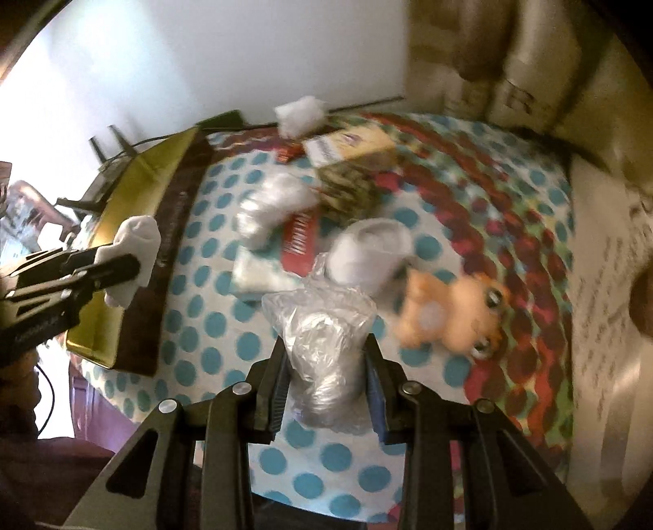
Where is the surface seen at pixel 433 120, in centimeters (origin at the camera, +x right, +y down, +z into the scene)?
(13.9, -20.1, 25.8)

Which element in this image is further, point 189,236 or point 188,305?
point 189,236

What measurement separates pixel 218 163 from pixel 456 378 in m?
0.372

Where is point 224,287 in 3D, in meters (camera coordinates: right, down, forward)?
(-0.094, 0.011, 0.219)

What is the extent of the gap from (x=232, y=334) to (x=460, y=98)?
1.190 ft

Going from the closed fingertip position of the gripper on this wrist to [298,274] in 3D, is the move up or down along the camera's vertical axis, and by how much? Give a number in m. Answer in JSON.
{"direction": "up", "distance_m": 0.038}

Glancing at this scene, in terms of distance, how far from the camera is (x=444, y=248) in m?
0.193

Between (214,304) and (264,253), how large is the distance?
7.1cm

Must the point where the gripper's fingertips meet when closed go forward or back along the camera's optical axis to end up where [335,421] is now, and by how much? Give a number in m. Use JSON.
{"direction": "back", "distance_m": 0.028}

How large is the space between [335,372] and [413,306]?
0.213 ft

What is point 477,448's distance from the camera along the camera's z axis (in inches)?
1.93

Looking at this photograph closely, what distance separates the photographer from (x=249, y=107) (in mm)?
320

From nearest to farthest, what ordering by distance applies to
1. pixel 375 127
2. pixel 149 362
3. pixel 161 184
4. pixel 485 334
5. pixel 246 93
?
1. pixel 485 334
2. pixel 149 362
3. pixel 375 127
4. pixel 246 93
5. pixel 161 184

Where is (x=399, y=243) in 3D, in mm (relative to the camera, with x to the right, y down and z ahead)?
(50, -22, 167)

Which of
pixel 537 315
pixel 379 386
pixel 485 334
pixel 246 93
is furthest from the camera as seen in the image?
pixel 246 93

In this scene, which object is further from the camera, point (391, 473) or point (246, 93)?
point (246, 93)

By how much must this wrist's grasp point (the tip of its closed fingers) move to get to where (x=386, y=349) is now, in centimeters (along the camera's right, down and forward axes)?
(4.2, 1.7, 4.2)

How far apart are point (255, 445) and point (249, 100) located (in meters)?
0.437

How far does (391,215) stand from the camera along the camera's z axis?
0.708 feet

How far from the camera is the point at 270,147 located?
29.5cm

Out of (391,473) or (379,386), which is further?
(391,473)

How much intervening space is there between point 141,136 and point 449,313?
0.612 meters

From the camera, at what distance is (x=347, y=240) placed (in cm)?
15.0

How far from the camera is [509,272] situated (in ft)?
0.555

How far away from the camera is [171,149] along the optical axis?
309 mm

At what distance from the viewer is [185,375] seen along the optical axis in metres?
0.190

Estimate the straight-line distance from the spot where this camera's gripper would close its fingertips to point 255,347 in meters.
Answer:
0.087
